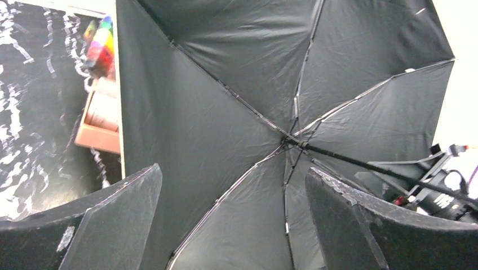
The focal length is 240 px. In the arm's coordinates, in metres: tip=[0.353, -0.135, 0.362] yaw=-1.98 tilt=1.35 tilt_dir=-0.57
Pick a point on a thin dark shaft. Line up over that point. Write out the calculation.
Thin dark shaft: at (443, 191)
Going straight down, the gripper lands at: (105, 215)
Error right in the image ≈ 0.416 m
Error up in the image ≈ 0.036 m
Image right, in the arm's axes = (cos(yaw), sin(yaw)) = (cos(-1.98), sin(-1.98)) = (-0.398, -0.917)
Image up, in the arm's axes = (-sin(yaw), cos(yaw)) = (0.917, -0.398)
Move = error right · image right + error up · image up = 0.416 · (-0.398, -0.917) + 0.036 · (0.917, -0.398) = (-0.133, -0.396) m
New position = tip + move = (0.353, -0.135) + (-0.133, -0.396) = (0.220, -0.531) m
Length of the move = √((-0.133)² + (-0.396)²) = 0.418 m
Lined up to begin with (within 0.02 m)? 0.418 ≥ 0.02, so no
